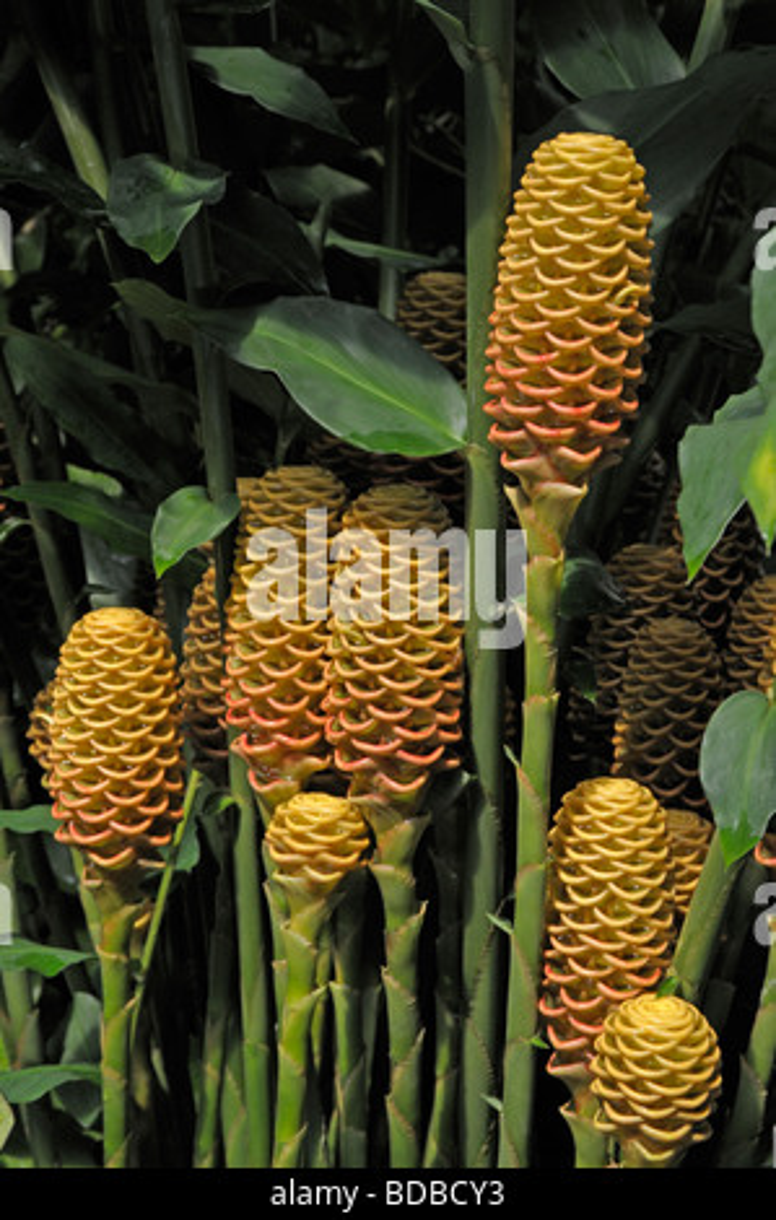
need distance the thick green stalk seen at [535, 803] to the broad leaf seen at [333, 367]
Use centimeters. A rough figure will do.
Between the thick green stalk seen at [535, 803] and the broad leaf seen at [333, 367], the distance is 27 cm.

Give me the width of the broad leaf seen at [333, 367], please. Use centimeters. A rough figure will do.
The real width of the broad leaf seen at [333, 367] is roughly 7 cm.

